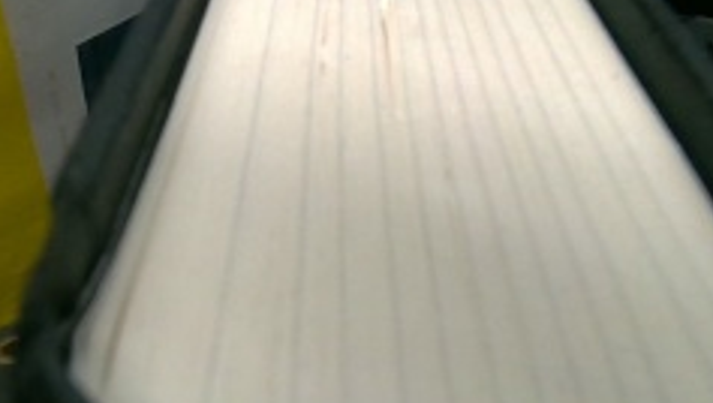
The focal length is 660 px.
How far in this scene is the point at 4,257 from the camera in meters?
0.145

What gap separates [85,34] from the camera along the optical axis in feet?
0.456

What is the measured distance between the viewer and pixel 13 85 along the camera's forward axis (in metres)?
0.128

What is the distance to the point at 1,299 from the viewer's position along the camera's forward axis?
0.489 ft
